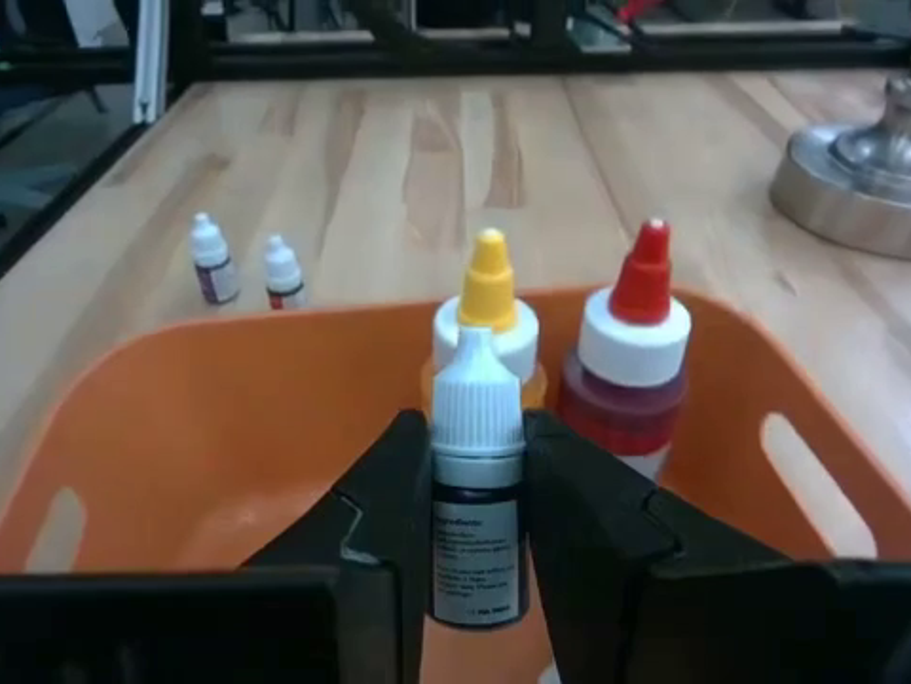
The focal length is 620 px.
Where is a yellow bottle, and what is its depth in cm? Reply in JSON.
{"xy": [488, 306], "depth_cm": 15.0}
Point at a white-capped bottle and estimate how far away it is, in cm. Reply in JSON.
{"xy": [479, 559], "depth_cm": 9.3}
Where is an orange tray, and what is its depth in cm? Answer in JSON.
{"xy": [175, 458], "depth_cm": 20.5}
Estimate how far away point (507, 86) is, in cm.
59.8
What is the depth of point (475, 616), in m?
0.094
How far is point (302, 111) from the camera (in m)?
0.562
